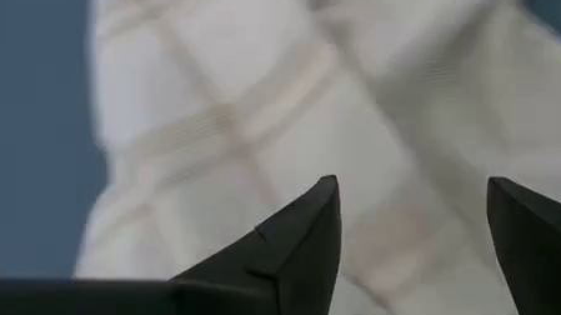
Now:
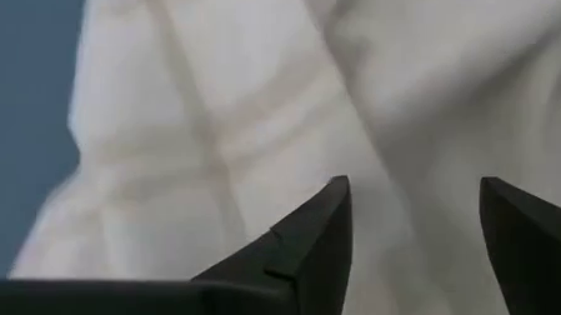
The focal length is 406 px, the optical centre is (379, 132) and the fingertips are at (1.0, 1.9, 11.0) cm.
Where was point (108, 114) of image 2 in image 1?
[134, 119]
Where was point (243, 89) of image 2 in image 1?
[252, 79]
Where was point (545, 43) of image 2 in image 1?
[497, 1]
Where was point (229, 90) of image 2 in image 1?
[240, 82]
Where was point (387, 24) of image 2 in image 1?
[364, 5]
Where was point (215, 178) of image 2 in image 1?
[242, 156]
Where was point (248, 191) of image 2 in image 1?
[274, 163]
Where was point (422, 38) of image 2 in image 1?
[392, 11]
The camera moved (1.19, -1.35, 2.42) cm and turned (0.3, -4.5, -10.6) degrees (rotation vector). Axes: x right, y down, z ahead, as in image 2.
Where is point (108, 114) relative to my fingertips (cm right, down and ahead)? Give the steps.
Same point in image 1: (134, 119)
Lens distortion: small
Without the rotation = (134, 119) rotated by (-0.3, 4.5, 10.6) degrees = (182, 82)
Disparity in x = 182 − 108 = 74 px
Pixels from centre = 182 − 379 = -197 px
Depth = (focal length × move right − pixels from centre × move ahead) / disparity = (406 × 1.19 − (-197) × 2.42) / 74 = (483.14 − (-476.74)) / 74 = 959.88 / 74 = 13.0 cm
Right of the camera = (x − centre x) × depth / focal length = (108 − 379) × 13.0 / 406 = -8.7 cm
Down from the camera = (y − centre y) × depth / focal length = (114 − 132) × 13.0 / 406 = -0.6 cm
From the fingertips = (right, down, depth) − fingertips = (-8.7, -0.6, 13.0) − (1.0, 1.9, 11.0) = (-9.7, -2.5, 2.0) cm
Between the fingers? no
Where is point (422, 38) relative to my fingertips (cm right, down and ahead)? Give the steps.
Same point in image 1: (392, 11)
Lens distortion: small
Without the rotation = (392, 11) rotated by (-0.3, 4.5, 10.6) degrees = (446, 20)
Disparity in x = 446 − 422 = 24 px
Pixels from centre = 446 − 379 = 67 px
Depth = (focal length × move right − pixels from centre × move ahead) / disparity = (406 × 1.19 − 67 × 2.42) / 24 = (483.14 − 162.14) / 24 = 321 / 24 = 13.4 cm
Right of the camera = (x − centre x) × depth / focal length = (422 − 379) × 13.4 / 406 = 1.4 cm
Down from the camera = (y − centre y) × depth / focal length = (38 − 132) × 13.4 / 406 = -3.1 cm
From the fingertips = (right, down, depth) − fingertips = (1.4, -3.1, 13.4) − (1.0, 1.9, 11.0) = (0.4, -5.0, 2.4) cm
Between the fingers? no
